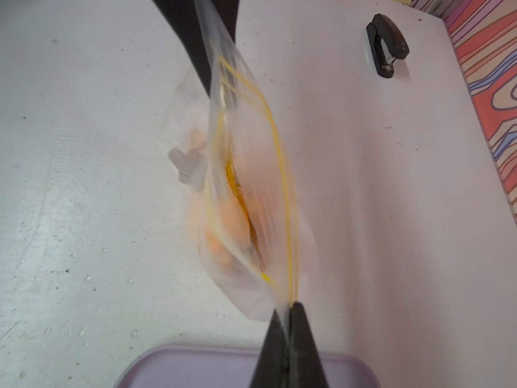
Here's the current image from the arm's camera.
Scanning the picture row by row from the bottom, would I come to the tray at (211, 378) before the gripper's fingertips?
Yes.
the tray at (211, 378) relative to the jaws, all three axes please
Left 66 millimetres, then down 150 millimetres, then forward 58 millimetres.
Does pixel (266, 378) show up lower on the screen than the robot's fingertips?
Yes.
